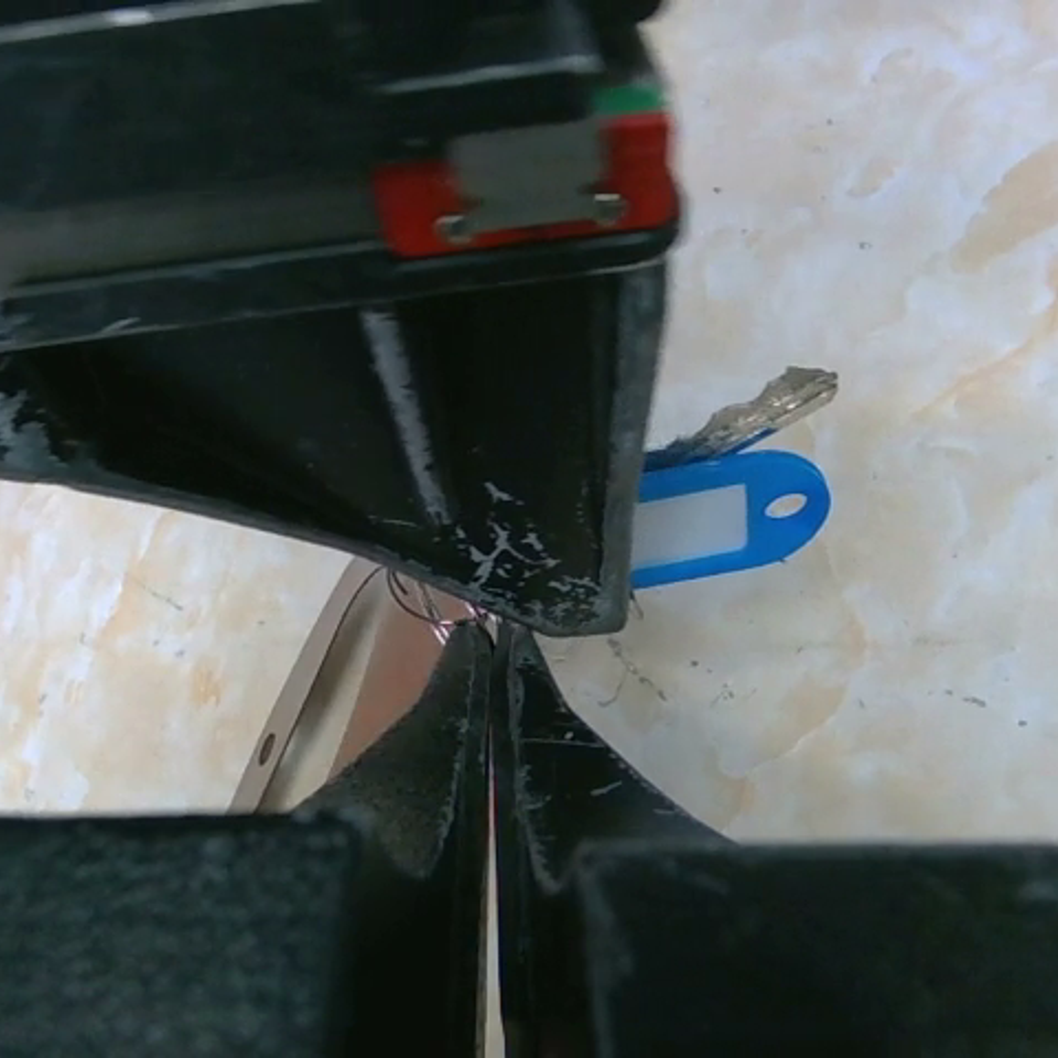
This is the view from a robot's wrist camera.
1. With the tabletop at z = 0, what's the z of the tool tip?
About 44 mm
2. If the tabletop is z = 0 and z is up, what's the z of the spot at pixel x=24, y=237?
About 141 mm
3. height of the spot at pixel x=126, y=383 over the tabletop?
About 115 mm
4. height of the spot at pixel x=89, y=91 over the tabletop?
About 146 mm
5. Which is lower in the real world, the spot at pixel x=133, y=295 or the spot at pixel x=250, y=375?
The spot at pixel x=250, y=375
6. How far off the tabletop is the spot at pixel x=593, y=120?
About 128 mm
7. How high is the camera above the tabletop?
About 166 mm
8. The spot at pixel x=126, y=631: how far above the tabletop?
About 0 mm
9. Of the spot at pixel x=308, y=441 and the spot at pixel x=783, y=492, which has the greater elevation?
The spot at pixel x=308, y=441
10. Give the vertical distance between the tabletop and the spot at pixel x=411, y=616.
About 0 mm
